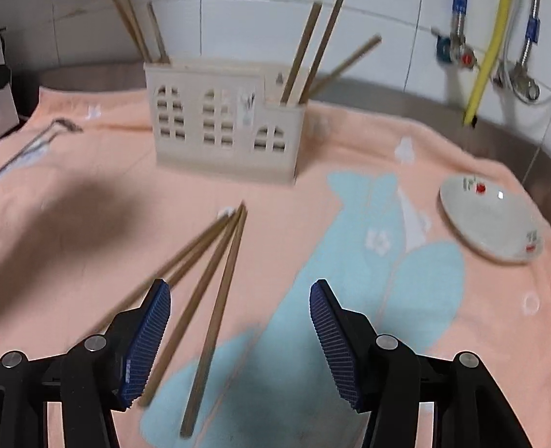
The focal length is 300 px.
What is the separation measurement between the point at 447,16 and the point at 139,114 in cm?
52.8

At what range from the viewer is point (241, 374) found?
202mm

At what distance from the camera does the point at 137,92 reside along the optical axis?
438mm

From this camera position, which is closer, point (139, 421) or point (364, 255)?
point (139, 421)

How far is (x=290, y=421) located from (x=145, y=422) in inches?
3.96

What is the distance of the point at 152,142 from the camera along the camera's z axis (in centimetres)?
42.8

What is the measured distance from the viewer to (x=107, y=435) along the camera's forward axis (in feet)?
0.137

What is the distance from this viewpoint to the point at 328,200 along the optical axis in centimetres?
37.0

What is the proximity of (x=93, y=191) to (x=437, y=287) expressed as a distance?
420mm

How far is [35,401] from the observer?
4.9 cm

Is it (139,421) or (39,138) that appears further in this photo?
(39,138)

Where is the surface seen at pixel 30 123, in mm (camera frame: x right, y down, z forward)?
(-517, -213, 455)

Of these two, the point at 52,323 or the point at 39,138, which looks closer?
the point at 52,323

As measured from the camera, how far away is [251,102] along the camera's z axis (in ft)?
1.006

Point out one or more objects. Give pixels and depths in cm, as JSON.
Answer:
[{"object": "peach towel", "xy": [417, 175], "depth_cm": 43.1}]

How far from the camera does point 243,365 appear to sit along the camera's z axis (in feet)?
0.681

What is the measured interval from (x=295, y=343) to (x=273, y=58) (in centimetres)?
39.7

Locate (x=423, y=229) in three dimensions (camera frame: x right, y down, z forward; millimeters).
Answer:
(190, 9, 350)
